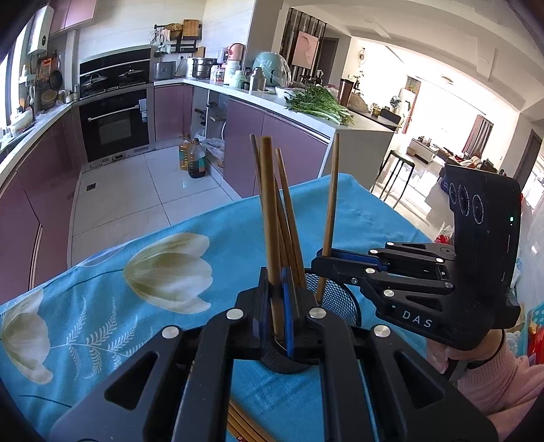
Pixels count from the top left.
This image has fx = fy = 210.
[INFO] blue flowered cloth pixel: [153, 272]
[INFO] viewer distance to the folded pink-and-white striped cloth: Not in view
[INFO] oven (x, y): [114, 124]
